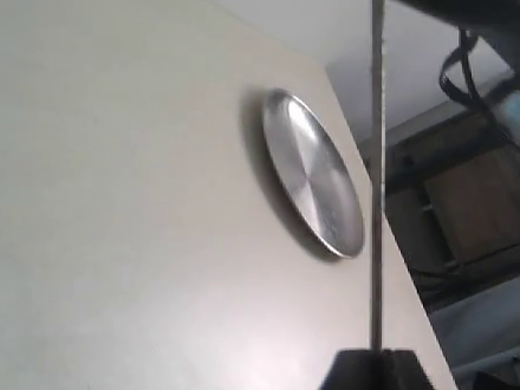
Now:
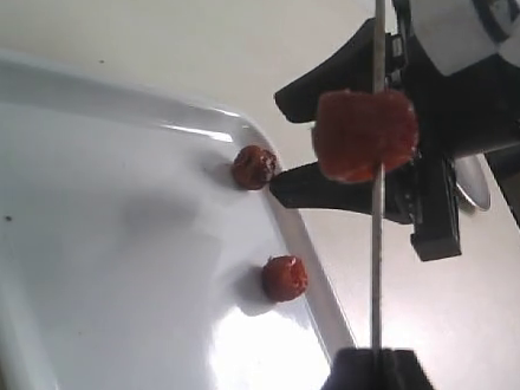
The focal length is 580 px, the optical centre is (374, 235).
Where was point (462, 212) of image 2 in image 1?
[321, 259]
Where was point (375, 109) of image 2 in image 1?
moved
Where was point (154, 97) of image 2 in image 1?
out of view
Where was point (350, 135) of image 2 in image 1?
moved
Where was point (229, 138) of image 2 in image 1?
out of view
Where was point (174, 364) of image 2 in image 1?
out of view
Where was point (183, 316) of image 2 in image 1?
out of view
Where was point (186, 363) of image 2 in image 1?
out of view
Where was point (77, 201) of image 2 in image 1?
out of view
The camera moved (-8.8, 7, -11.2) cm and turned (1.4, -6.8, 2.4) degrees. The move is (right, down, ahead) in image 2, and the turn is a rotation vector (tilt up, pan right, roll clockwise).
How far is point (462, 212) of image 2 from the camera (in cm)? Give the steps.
In image 1: (321, 259)
Lens distortion: small
Corrected for the turn = (321, 259) rotated by (-1.4, 6.8, -2.4) degrees = (391, 274)
Shift in x = 391 - 462 = -71 px
Pixels from centre = 391 - 374 = 17 px
Depth = (focal length * move right - pixels from centre * move ahead) / shift = (580 * (-8.8) - 17 * (-11.2)) / (-71) = (-5104 - (-190.4)) / (-71) = -4913.6 / (-71) = 69.2 cm
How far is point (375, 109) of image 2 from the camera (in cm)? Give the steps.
In image 1: it moved, so can't triangulate
Depth by eye: about 11.7 cm
